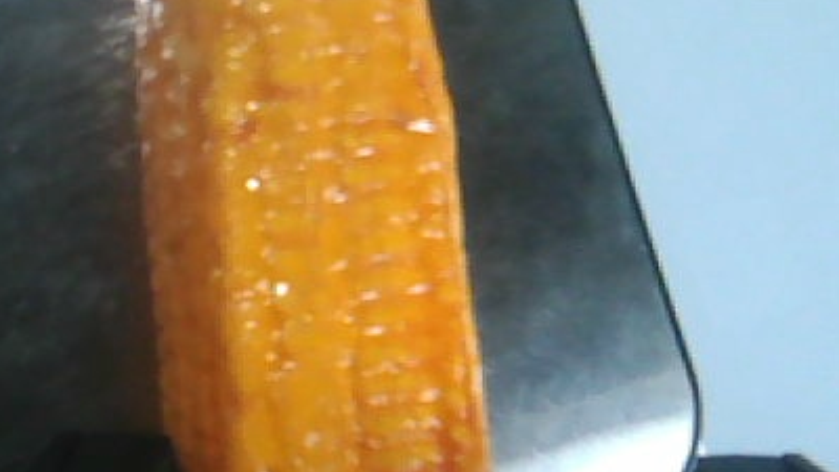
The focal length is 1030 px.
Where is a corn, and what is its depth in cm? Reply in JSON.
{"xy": [319, 368], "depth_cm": 11.8}
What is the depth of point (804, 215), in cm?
25.4
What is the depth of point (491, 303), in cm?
17.4
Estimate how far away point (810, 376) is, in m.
0.248
